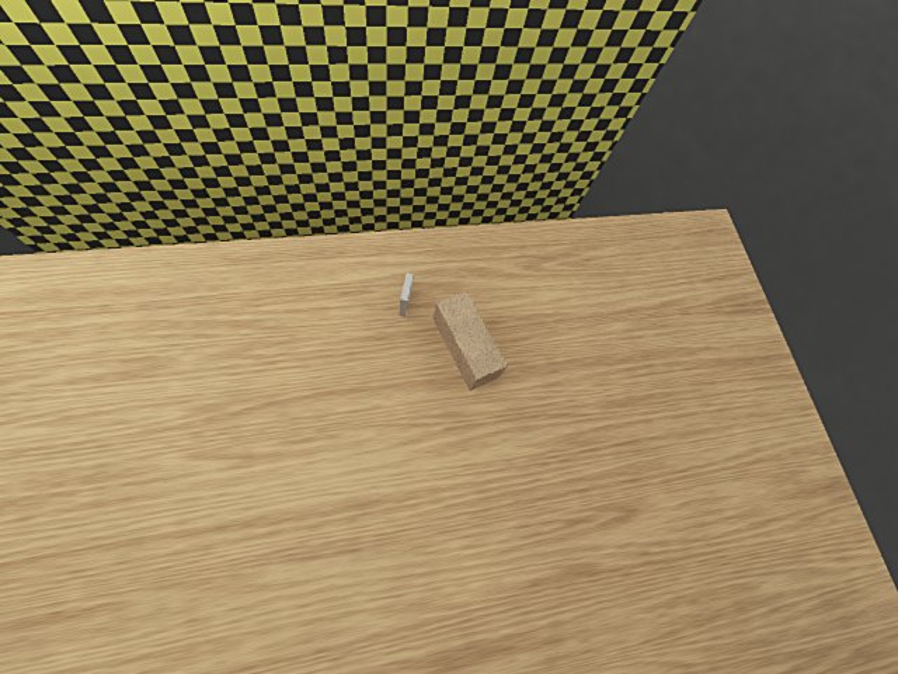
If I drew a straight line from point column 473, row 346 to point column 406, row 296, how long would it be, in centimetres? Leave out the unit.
10
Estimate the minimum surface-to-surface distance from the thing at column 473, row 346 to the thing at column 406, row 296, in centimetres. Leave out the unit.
3
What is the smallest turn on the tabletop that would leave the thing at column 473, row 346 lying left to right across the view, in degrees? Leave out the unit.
64
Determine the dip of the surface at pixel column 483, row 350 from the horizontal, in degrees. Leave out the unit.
0
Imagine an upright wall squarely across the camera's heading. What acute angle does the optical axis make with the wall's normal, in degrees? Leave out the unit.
67
